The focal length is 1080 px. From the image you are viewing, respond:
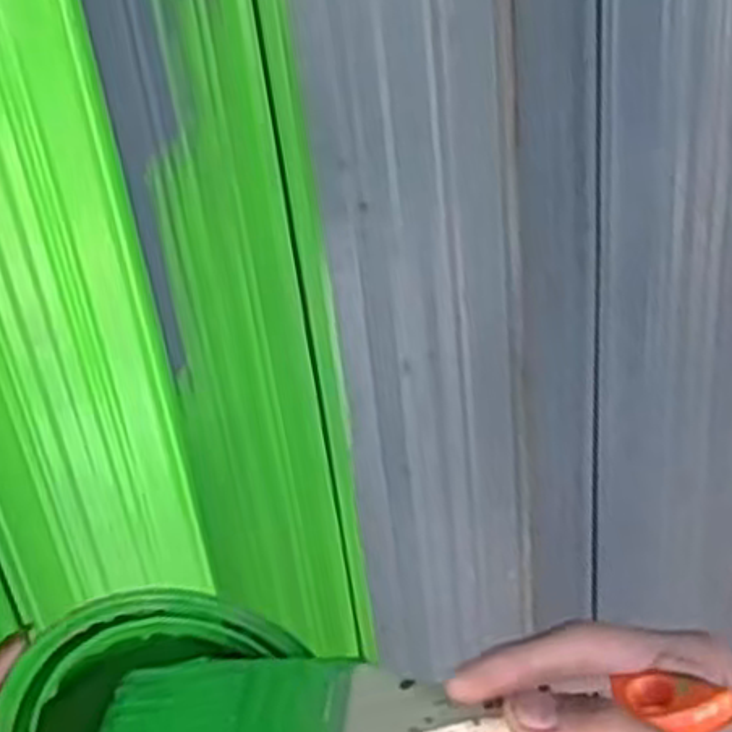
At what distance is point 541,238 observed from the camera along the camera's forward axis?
0.553m

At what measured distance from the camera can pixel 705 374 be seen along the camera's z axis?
26.57 inches

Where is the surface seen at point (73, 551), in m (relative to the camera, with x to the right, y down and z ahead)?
(-0.144, 0.090, 0.540)

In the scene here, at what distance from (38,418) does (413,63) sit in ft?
0.767

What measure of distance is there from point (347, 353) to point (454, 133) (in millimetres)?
138

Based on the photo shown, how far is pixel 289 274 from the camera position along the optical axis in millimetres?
542

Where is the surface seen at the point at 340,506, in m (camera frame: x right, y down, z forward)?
(-0.015, 0.081, 0.640)

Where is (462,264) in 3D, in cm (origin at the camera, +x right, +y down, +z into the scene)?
(4.8, -5.0, 53.4)

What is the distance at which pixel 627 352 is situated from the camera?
67.0cm

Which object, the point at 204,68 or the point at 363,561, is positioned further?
the point at 363,561

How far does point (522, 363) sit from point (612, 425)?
0.545 ft

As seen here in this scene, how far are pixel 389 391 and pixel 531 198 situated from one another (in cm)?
13.1

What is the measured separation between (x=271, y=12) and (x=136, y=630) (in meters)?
0.268

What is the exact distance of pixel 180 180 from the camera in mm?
452

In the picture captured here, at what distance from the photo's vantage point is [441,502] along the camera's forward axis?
627 mm

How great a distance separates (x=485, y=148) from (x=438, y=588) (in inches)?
11.29

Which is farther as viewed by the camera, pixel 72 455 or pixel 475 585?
pixel 475 585

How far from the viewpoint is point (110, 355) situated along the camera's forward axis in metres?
0.466

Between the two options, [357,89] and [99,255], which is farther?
[357,89]

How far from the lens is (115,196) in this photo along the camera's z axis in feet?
1.363

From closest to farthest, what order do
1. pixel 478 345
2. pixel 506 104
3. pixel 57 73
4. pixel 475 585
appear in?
1. pixel 57 73
2. pixel 506 104
3. pixel 478 345
4. pixel 475 585

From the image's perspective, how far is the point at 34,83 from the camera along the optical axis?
1.283 ft

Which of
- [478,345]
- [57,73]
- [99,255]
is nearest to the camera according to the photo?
[57,73]
